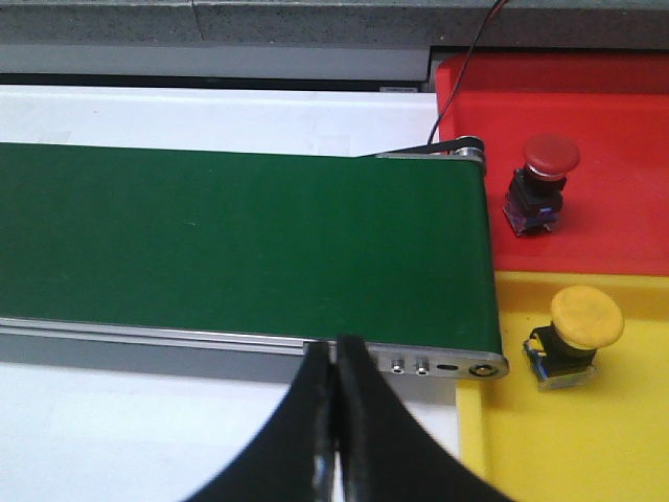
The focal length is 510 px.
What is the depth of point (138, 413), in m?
0.342
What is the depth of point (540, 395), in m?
0.334
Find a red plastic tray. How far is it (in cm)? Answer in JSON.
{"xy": [602, 99], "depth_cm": 50.3}
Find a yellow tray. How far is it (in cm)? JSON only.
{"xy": [591, 441], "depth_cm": 31.4}
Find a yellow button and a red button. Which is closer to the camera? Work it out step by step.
Yellow button: at (589, 321), depth ≈ 28.1 cm
Red button: at (551, 154), depth ≈ 35.9 cm
Depths: 28.1 < 35.9
Closer to the camera: yellow button
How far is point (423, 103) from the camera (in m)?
0.521
